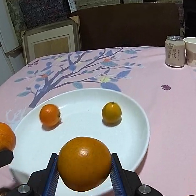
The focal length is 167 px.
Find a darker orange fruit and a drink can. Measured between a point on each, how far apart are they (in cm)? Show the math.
Darker orange fruit: at (84, 163), depth ≈ 10.2 cm
Drink can: at (174, 51), depth ≈ 41.6 cm
Offset in the image plane ≈ 34.6 cm
Depth offset = 41.6 − 10.2 = 31.4 cm
Distance = √(offset in the image plane² + depth offset²) = √(34.6² + 31.4²) = 46.7 cm
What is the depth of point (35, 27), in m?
1.48
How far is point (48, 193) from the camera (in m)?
0.08
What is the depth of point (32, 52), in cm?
152.6
